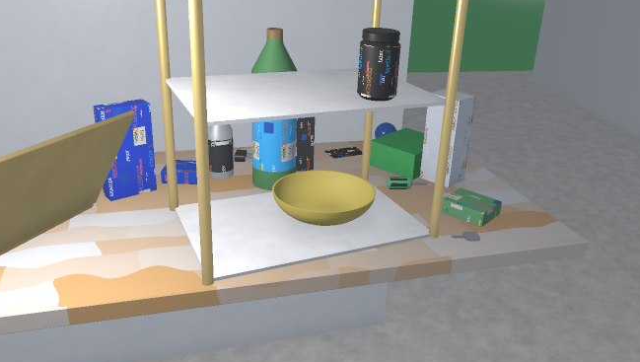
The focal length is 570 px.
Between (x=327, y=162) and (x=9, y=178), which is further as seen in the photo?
(x=327, y=162)

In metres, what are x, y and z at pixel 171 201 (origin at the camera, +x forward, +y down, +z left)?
(1.036, 0.037, 0.268)

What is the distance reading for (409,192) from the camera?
1.154 metres

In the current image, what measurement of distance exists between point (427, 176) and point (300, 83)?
39.7 cm

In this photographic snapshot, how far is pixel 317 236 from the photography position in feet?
3.156

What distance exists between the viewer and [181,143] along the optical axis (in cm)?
161.3

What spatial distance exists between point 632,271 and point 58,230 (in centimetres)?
236.1

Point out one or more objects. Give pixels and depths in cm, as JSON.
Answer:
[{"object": "screwdriver", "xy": [401, 182], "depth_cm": 115.4}, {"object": "laptop", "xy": [17, 197], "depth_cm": 81.7}, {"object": "box", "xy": [398, 153], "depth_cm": 122.0}, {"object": "bottle", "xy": [220, 151], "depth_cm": 116.1}]

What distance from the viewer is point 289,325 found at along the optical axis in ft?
6.434

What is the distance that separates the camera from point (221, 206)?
3.459 feet

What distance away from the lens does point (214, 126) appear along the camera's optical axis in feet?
3.763

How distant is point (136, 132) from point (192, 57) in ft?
1.332

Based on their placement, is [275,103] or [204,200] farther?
[275,103]

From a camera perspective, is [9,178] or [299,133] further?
[299,133]

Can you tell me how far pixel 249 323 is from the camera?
191.4cm

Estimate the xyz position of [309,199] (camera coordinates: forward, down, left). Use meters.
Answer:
(1.078, 0.035, 0.020)

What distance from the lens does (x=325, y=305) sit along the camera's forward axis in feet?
6.463

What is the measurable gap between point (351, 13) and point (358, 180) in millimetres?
700
